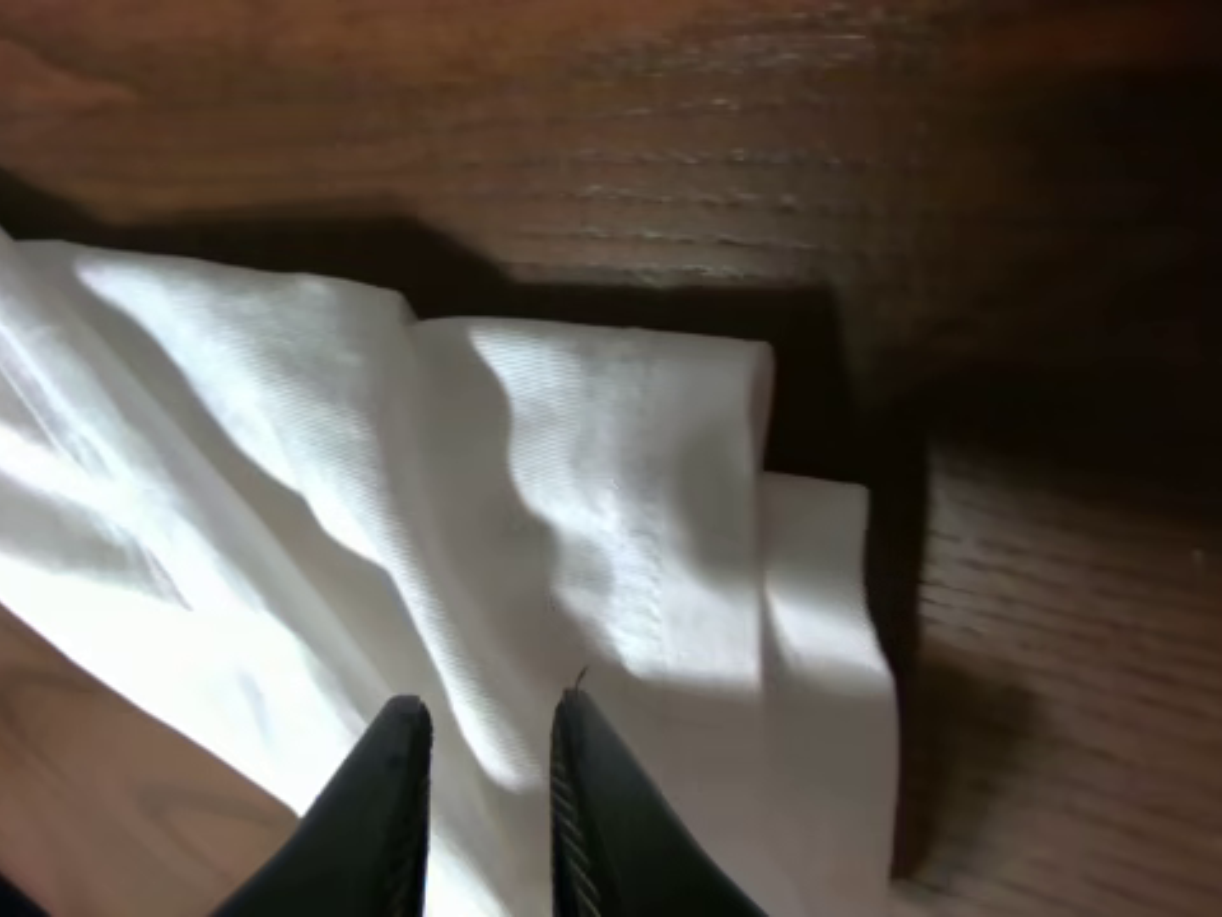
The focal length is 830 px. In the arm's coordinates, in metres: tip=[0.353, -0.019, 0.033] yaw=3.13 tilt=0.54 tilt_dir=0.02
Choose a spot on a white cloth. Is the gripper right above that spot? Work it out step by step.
White cloth: pixel (324, 459)
Spot straight below the gripper: (613, 602)
Error right in the image ≈ -0.050 m
Error up in the image ≈ 0.012 m
Image right, in the arm's axes = (cos(yaw), sin(yaw)) = (cos(3.13), sin(3.13)) = (-1.000, 0.012)
Image up, in the arm's axes = (-sin(yaw), cos(yaw)) = (-0.012, -1.000)
Move = error right × image right + error up × image up = -0.050 × (-1.000, 0.012) + 0.012 × (-0.012, -1.000) = (0.050, -0.013) m
New position = tip + move = (0.353, -0.019) + (0.050, -0.013) = (0.403, -0.032) m
Distance to move = √(0.050² + (-0.013)²) = 0.052 m
Lined up (within 0.02 m)? 0.052 ≥ 0.02, so no
